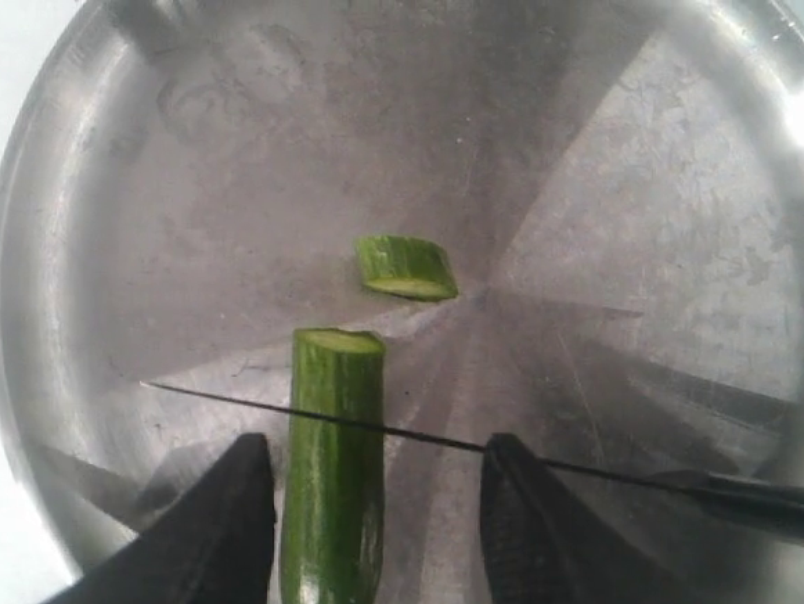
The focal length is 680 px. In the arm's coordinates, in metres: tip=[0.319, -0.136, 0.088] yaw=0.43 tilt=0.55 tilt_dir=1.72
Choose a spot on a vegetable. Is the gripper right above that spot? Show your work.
Vegetable: at (402, 266)
Spot straight below the gripper: (347, 467)
Error right in the picture ≈ 0.016 m
Error up in the picture ≈ 0.050 m
Picture right, in the arm's axes = (cos(yaw), sin(yaw)) = (cos(0.43), sin(0.43)) = (0.909, 0.417)
Picture up, in the arm's axes = (-sin(yaw), cos(yaw)) = (-0.417, 0.909)
Move = error right × picture right + error up × picture up = 0.016 × (0.909, 0.417) + 0.050 × (-0.417, 0.909) = (-0.006, 0.052) m
Goal = tip + move = (0.319, -0.136) + (-0.006, 0.052) = (0.313, -0.084) m
Distance to move = √((-0.006)² + 0.052²) = 0.052 m
Lined up (within 0.02 m)? 0.052 ≥ 0.02, so no
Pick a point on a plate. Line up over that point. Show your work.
Plate: at (604, 160)
Spot straight below the gripper: (347, 467)
Error right in the picture ≈ 0.085 m
Error up in the picture ≈ 0.091 m
Picture right, in the arm's axes = (cos(yaw), sin(yaw)) = (cos(0.43), sin(0.43)) = (0.909, 0.417)
Picture up, in the arm's axes = (-sin(yaw), cos(yaw)) = (-0.417, 0.909)
Move = error right × picture right + error up × picture up = 0.085 × (0.909, 0.417) + 0.091 × (-0.417, 0.909) = (0.039, 0.118) m
Goal = tip + move = (0.319, -0.136) + (0.039, 0.118) = (0.358, -0.018) m
Distance to move = √(0.039² + 0.118²) = 0.124 m
Already lined up (within 0.02 m)? 0.124 ≥ 0.02, so no
